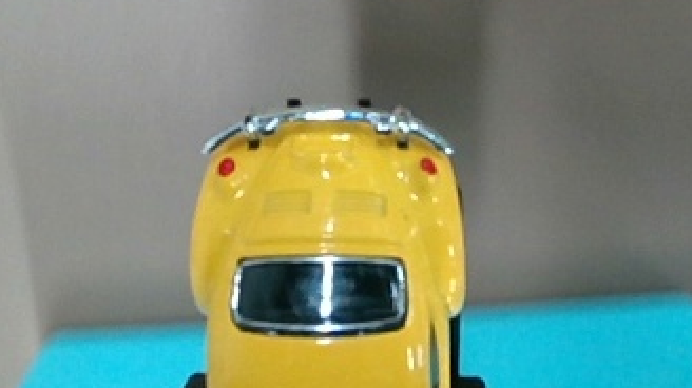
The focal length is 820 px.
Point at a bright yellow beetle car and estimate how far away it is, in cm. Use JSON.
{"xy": [330, 224], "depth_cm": 12.0}
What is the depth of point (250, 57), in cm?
30.7
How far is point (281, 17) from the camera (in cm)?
30.2
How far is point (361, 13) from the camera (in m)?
0.305
